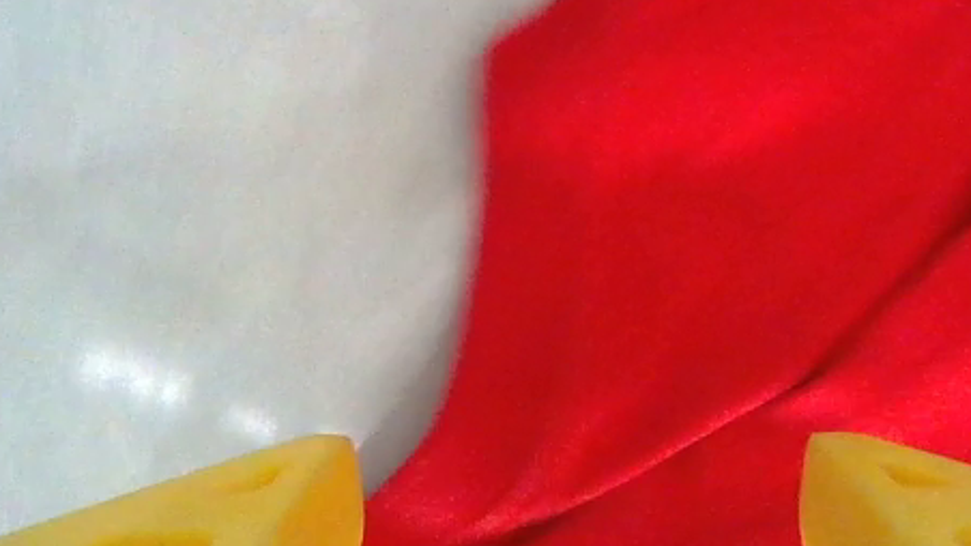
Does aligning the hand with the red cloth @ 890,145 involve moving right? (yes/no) Yes.
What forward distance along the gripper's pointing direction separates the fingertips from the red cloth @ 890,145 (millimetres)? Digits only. 93
